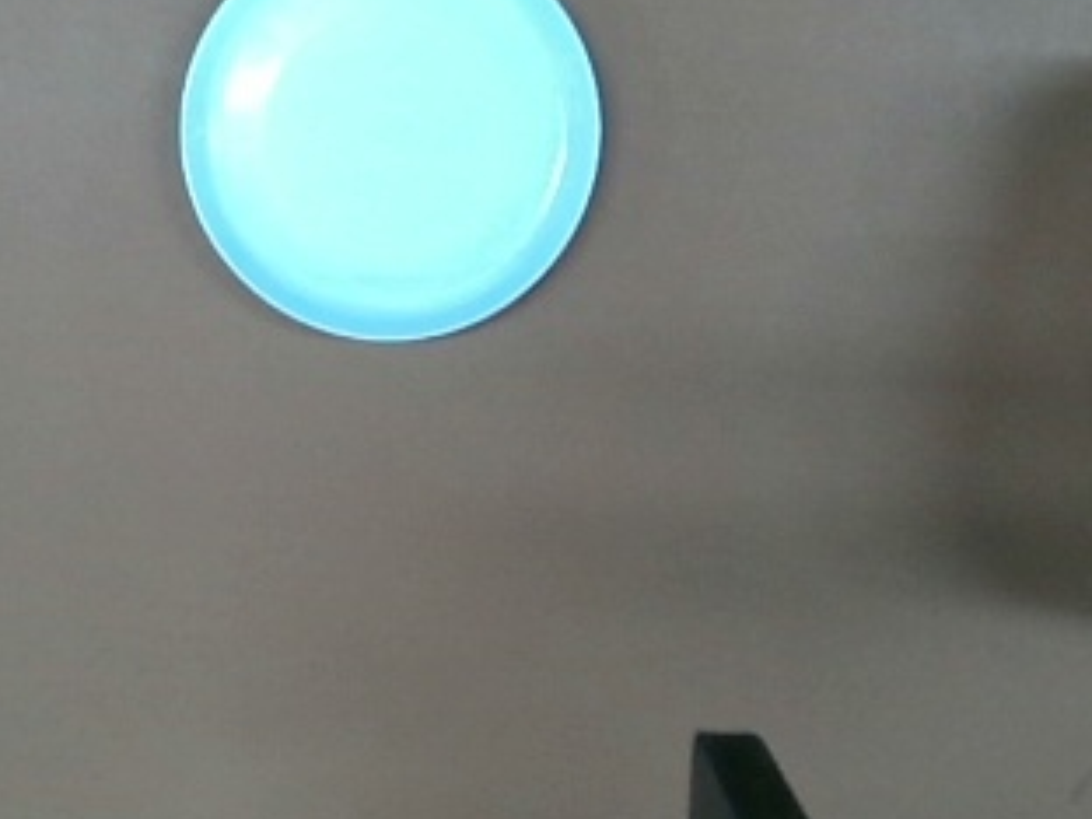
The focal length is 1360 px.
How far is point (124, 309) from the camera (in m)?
0.631
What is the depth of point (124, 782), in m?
0.650
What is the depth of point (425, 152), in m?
0.616
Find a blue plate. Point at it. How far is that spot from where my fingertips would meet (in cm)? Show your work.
Where the fingertips would meet: at (290, 807), depth ≈ 16.4 cm
Blue plate: at (390, 131), depth ≈ 61.6 cm
Ahead = object depth − fingertip depth = 61.6 − 16.4 = 45.2 cm
Right of the fingertips ≈ 1.7 cm
Down from the fingertips ≈ -13.6 cm
Distance = √(ahead² + right² + down²) = √(45.2² + 1.7² + (-13.6)²) = 47.2 cm
